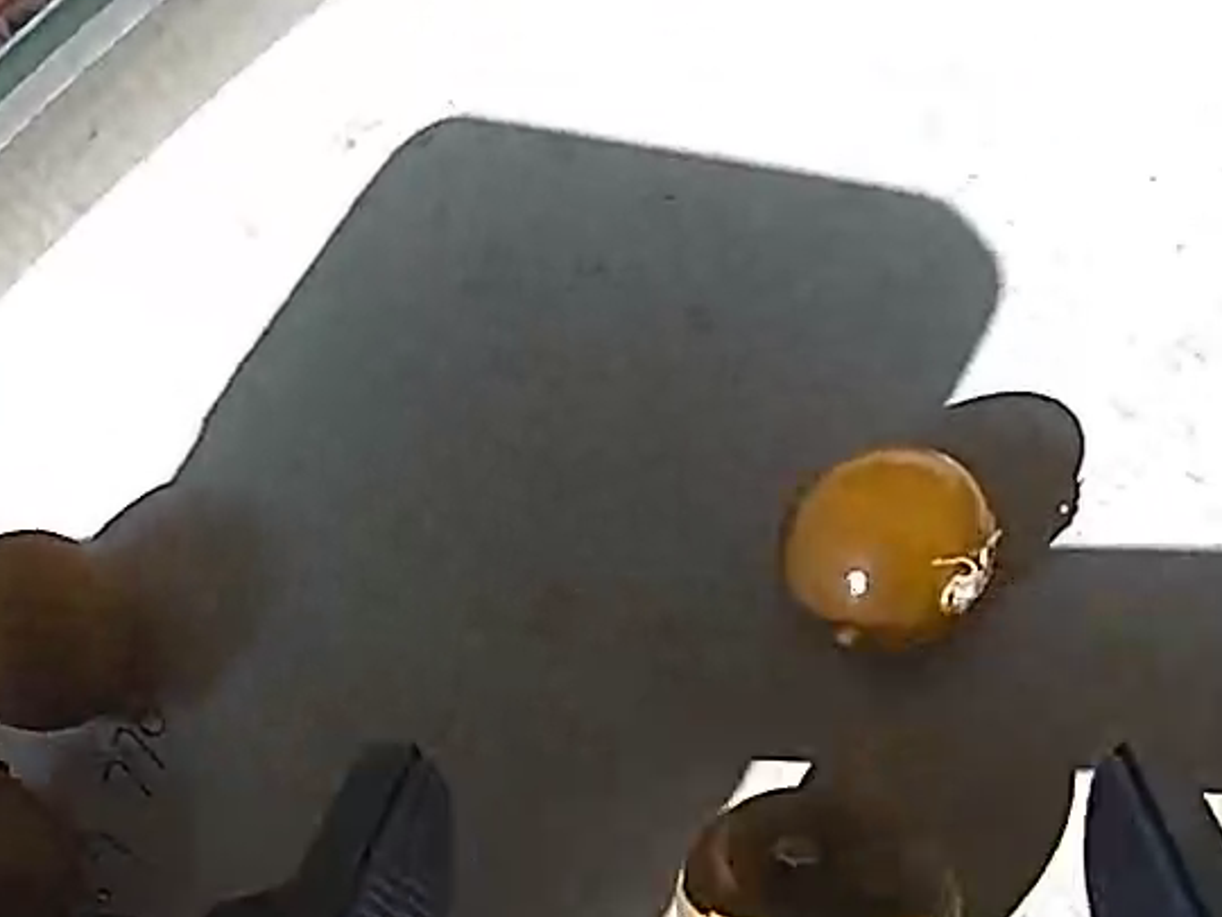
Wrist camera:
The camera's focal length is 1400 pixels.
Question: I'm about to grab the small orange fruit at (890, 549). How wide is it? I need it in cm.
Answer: 2.1 cm

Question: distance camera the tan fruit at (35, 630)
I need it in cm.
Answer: 14.8 cm

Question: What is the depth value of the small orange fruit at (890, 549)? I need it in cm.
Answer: 13.5 cm

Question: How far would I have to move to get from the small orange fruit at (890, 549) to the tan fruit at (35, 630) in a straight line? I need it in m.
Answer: 0.100 m

